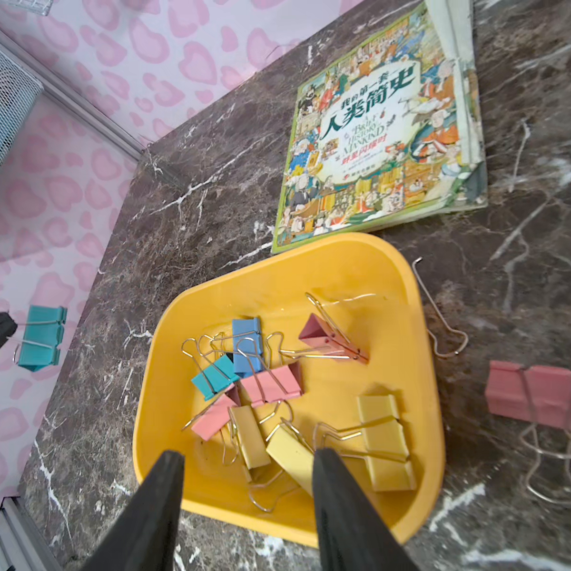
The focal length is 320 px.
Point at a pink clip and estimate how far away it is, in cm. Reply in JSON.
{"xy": [558, 401], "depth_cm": 15.1}
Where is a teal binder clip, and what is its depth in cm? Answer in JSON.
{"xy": [41, 342], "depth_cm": 25.4}
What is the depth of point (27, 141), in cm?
65.4
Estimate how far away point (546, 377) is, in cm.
16.4
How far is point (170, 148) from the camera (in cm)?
66.2
